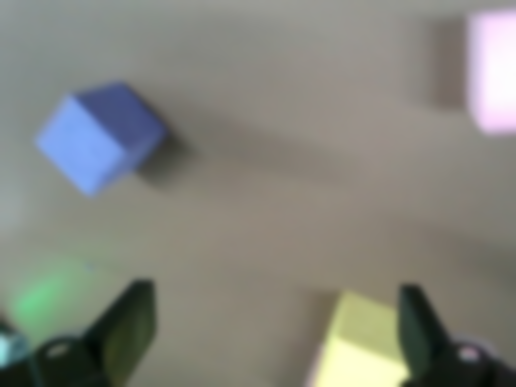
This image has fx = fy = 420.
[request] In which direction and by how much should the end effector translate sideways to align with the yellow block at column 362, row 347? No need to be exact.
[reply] 0.05 meters to the right.
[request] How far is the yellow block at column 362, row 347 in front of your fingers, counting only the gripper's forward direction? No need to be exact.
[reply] 0.13 meters.
